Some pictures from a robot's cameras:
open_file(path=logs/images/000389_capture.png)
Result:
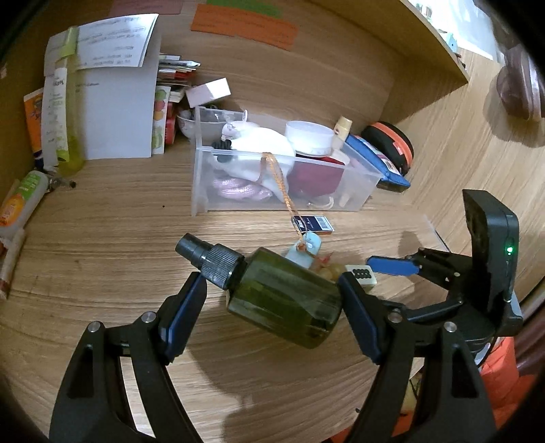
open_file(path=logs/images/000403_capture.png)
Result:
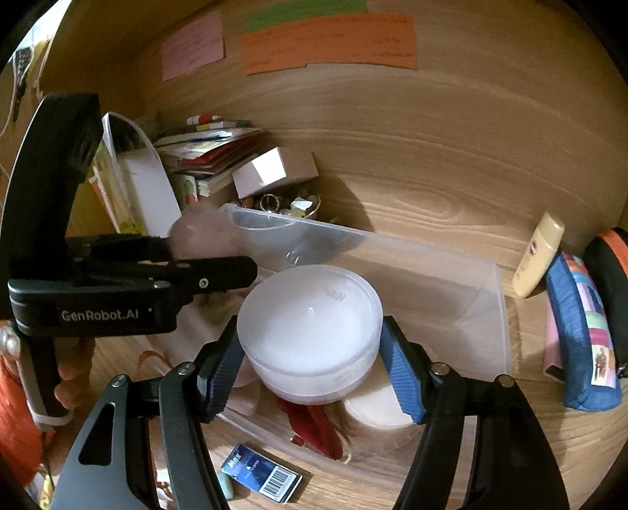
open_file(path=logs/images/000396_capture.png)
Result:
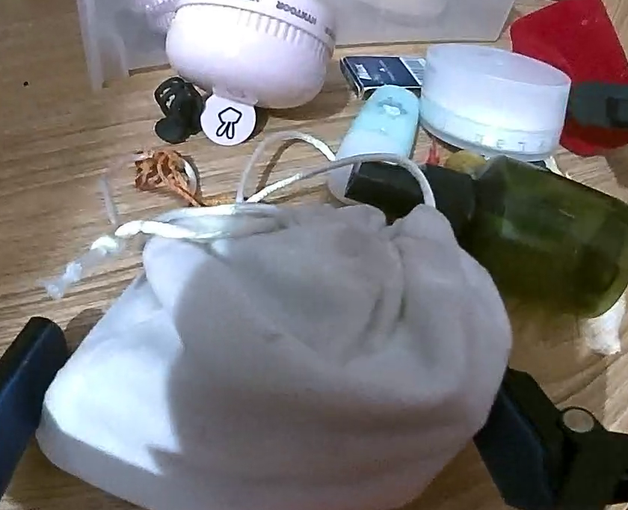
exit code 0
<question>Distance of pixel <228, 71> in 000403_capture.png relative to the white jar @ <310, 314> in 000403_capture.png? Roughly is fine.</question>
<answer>Somewhere around 326 mm.</answer>
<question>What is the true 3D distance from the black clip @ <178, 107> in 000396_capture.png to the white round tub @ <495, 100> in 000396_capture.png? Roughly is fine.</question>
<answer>Just about 117 mm.</answer>
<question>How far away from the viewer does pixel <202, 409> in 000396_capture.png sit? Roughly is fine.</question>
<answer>I'd say 75 mm.</answer>
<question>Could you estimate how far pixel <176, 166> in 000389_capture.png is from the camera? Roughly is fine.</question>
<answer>Estimated at 274 mm.</answer>
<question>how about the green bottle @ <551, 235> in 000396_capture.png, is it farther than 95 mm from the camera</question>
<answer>Yes.</answer>
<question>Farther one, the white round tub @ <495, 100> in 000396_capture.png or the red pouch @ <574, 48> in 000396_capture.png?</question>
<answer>The red pouch.</answer>
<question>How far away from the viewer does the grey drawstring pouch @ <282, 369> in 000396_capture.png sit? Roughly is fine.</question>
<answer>74 mm from the camera.</answer>
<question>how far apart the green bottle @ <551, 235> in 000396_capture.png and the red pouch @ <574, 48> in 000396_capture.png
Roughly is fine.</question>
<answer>Roughly 124 mm.</answer>
